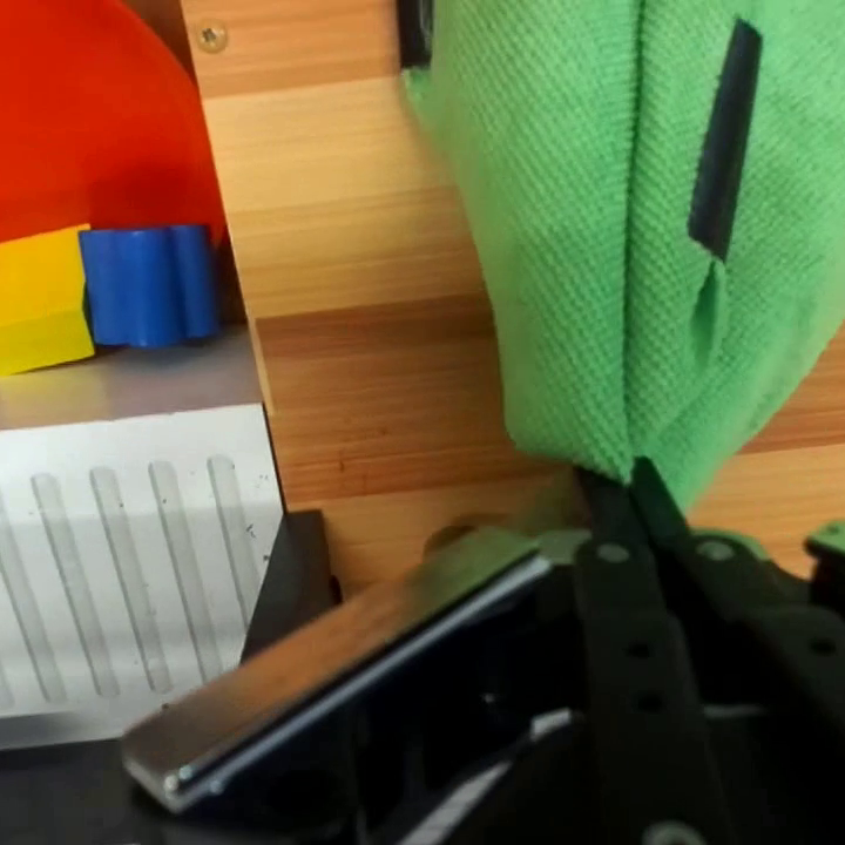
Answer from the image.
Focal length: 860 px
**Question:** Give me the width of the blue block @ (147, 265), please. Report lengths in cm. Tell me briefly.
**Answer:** Roughly 4.3 cm.

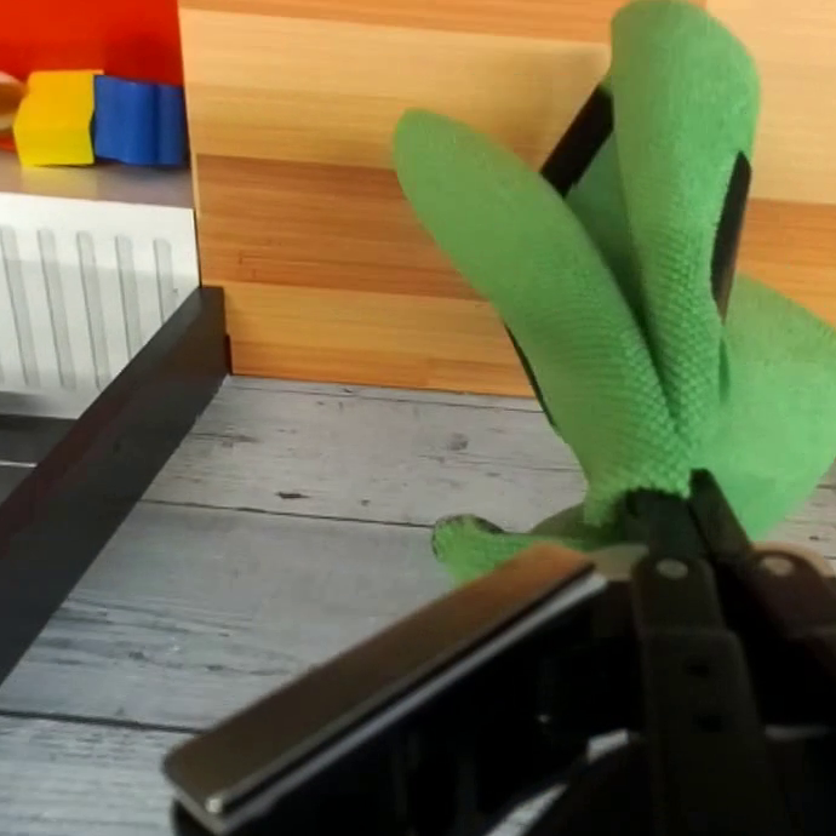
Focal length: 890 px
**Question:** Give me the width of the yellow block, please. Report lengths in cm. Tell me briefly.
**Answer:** Roughly 3.8 cm.

